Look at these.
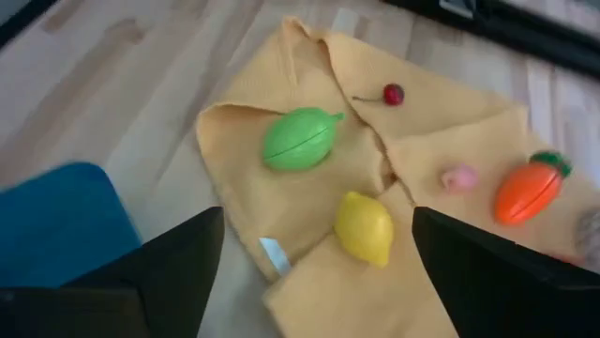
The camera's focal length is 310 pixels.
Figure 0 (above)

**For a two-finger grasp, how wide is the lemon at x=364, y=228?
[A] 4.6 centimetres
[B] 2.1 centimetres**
[A] 4.6 centimetres

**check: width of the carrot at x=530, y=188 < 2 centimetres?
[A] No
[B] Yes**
[A] No

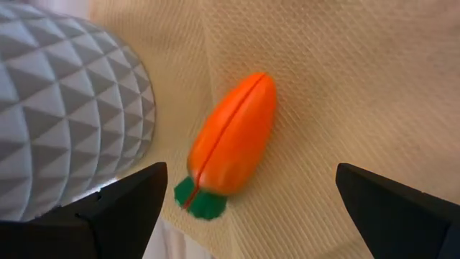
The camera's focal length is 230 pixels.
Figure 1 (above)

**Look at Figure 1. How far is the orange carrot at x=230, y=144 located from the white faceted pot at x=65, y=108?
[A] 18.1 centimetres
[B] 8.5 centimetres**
[B] 8.5 centimetres

